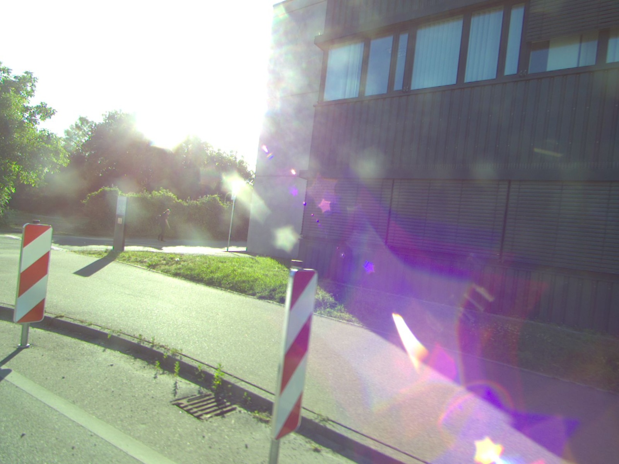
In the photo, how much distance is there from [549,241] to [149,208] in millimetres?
22349

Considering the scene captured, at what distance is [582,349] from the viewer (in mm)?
5297

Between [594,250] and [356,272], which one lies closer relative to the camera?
[594,250]

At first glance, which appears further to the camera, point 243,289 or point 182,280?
point 182,280

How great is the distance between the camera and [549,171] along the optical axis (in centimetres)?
679

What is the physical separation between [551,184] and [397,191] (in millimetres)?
3094

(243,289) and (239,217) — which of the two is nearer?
(243,289)

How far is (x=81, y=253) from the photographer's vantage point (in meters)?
13.9

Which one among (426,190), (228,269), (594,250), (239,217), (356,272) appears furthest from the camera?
(239,217)

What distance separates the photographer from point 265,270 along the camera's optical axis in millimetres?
10198

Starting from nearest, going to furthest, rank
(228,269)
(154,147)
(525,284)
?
(525,284) < (228,269) < (154,147)

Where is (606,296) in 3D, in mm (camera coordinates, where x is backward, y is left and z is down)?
(-6229, -5064, 1066)

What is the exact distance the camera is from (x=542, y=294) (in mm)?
6819

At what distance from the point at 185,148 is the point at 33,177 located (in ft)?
144

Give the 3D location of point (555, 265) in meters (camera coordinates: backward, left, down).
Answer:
(-6.63, -4.44, 0.58)

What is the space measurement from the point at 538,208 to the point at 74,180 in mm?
79325

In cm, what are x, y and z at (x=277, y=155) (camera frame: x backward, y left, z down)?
(-1753, 145, -335)

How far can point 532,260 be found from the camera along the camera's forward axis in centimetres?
688

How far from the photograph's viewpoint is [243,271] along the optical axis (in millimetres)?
9699

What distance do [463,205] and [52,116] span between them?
25063mm

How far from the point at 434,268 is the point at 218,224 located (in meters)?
22.9

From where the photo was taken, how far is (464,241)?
769cm

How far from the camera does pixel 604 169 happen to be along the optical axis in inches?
251
